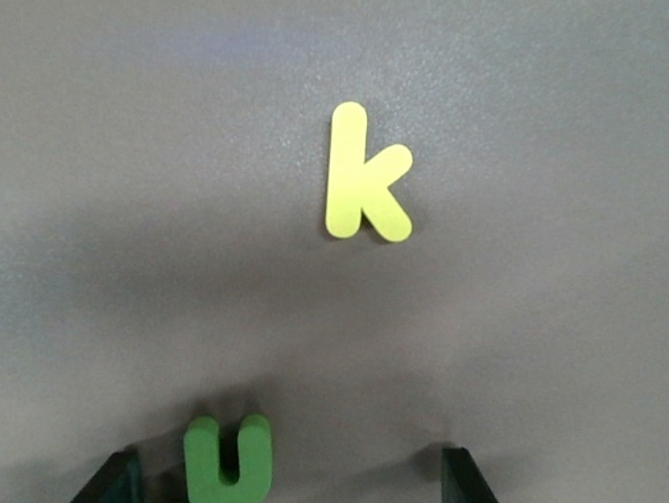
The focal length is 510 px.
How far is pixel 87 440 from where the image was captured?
0.140 metres

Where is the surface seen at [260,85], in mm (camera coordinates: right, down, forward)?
(-19, -42, 132)

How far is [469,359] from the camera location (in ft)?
0.468

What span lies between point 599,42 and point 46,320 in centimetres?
16.4

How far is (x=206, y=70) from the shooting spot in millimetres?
131

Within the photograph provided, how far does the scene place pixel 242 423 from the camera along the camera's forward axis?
13.9cm

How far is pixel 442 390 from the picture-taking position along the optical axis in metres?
0.143

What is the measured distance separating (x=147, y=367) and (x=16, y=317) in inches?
1.47

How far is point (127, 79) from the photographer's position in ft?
0.427

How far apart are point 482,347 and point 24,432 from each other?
13.0cm

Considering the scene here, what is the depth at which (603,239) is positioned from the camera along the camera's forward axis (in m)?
0.141

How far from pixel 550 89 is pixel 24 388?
6.44 inches

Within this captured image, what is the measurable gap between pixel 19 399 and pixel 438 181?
0.425 feet

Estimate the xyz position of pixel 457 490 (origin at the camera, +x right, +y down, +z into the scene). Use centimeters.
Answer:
(3.1, 6.1, 12.7)

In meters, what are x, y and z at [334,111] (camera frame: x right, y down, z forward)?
(0.000, -0.036, 0.134)

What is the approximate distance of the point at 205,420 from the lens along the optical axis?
0.139 metres

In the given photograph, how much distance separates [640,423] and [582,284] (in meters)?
0.046

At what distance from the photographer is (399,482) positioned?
0.146 metres
